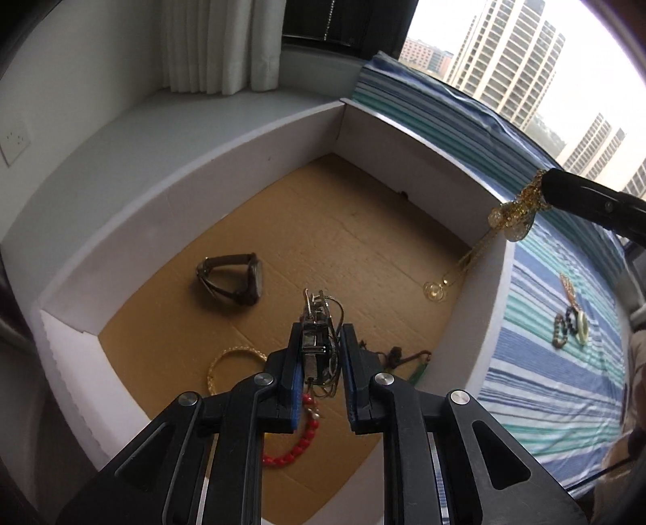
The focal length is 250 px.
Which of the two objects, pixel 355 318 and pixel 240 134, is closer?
pixel 355 318

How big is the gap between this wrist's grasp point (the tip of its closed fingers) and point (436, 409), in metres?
0.077

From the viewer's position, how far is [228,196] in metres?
0.267

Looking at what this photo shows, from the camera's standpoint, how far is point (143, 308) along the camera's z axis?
21.2 centimetres

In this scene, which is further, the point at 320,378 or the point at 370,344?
the point at 370,344

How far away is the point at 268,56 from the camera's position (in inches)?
17.14

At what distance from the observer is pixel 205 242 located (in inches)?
10.41

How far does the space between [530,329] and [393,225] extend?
0.958ft

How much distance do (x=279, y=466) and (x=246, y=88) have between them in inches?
29.73

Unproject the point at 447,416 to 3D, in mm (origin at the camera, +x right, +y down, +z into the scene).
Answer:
(39, 46, 59)

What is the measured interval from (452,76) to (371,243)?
2.210 feet

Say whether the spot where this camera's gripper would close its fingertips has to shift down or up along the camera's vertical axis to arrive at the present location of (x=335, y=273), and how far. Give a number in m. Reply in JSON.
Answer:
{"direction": "up", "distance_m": 0.028}

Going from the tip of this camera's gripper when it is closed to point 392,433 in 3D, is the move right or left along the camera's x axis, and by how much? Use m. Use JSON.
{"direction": "right", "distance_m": 0.019}

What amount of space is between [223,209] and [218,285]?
0.095 meters

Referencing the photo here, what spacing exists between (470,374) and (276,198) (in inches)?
11.49

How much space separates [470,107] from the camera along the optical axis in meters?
0.436

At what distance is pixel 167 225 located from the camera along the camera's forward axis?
0.211 meters

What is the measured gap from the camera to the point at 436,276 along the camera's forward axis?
11.76 inches

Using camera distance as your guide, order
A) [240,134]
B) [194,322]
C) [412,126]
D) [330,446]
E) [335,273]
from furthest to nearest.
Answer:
[412,126], [240,134], [335,273], [194,322], [330,446]

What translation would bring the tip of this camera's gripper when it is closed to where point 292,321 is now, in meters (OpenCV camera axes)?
(-0.027, 0.018, 0.109)

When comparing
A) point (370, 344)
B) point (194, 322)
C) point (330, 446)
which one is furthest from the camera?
point (370, 344)

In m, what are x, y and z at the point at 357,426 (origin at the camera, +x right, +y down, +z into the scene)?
(0.011, 0.048, 0.064)

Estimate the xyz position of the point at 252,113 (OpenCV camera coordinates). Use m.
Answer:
(-0.144, -0.326, 0.444)

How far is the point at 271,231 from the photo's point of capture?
0.289 m

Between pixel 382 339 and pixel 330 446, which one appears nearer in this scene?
pixel 330 446

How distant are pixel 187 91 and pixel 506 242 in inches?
30.38

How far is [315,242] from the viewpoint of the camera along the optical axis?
29.2cm
